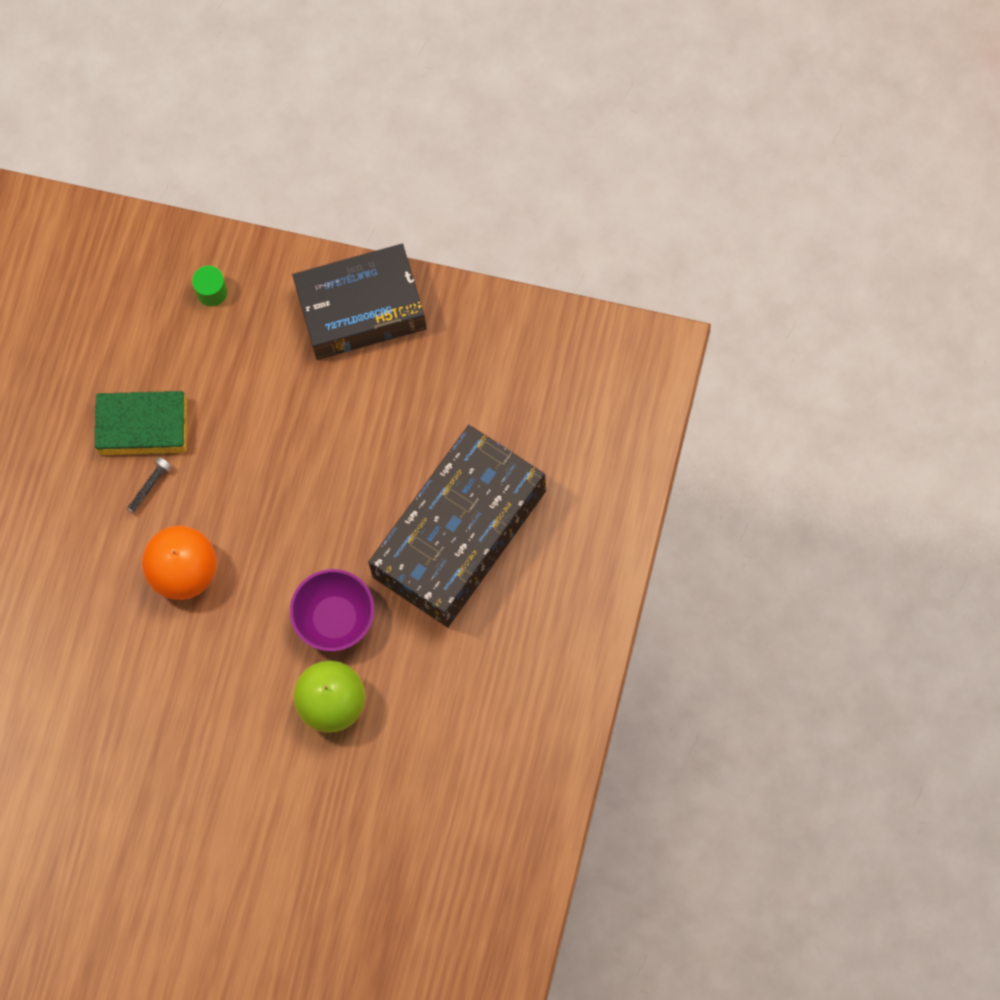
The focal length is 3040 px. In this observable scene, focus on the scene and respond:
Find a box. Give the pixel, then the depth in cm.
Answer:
(359, 301), 311.6 cm

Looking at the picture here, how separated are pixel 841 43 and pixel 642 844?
115.6cm

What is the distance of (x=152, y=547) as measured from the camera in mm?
3028

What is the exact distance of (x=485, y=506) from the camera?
3.03 metres

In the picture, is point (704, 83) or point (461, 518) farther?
point (704, 83)

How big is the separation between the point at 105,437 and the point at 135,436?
31 mm

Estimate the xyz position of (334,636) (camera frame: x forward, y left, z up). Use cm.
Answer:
(305.2, 16.6, -13.7)

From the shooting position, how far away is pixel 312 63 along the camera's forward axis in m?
4.23

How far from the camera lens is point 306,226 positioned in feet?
13.65

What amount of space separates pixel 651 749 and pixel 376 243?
2.610 ft

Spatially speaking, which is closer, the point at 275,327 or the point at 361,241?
the point at 275,327

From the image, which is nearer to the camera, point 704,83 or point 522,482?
point 522,482

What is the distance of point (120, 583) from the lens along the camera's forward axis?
308.1 centimetres

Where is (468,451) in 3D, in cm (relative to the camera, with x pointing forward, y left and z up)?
(304.5, 3.2, 4.9)

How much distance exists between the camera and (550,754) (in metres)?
3.01

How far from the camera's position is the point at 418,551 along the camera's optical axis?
3016 mm

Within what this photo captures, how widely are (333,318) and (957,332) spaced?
1.24 m

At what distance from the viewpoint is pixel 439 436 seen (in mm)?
3115
